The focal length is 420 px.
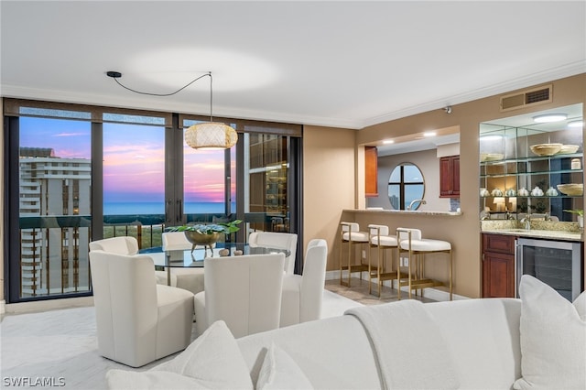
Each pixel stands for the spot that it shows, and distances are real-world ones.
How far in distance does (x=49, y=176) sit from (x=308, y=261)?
340 cm

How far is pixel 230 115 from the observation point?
5.68 m

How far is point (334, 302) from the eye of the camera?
4.94 m

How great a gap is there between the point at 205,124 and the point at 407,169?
6798 mm

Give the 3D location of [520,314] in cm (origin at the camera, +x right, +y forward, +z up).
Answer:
(96, 175, -50)

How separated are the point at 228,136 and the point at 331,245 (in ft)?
9.97

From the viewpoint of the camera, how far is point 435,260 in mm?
5301

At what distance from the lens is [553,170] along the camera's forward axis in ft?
14.5

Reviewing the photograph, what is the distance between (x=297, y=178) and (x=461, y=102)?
255 cm

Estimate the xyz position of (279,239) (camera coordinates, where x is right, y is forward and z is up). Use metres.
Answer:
(-0.15, 4.55, -0.49)

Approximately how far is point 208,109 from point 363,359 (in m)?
4.64

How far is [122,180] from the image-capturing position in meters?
5.27

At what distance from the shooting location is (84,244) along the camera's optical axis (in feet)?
16.7

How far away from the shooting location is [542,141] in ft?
15.0

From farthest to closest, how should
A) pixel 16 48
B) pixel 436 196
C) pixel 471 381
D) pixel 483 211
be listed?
pixel 436 196, pixel 483 211, pixel 16 48, pixel 471 381

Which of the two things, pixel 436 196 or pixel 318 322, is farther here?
pixel 436 196

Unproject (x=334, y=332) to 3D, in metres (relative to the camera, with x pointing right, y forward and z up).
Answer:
(0.14, 1.40, -0.47)

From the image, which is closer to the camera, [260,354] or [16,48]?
[260,354]

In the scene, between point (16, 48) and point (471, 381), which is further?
point (16, 48)

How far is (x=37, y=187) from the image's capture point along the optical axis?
15.9 feet

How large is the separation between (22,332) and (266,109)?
3748 millimetres

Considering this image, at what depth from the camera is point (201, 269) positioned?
4.40m

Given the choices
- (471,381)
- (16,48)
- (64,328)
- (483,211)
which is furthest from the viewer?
(483,211)
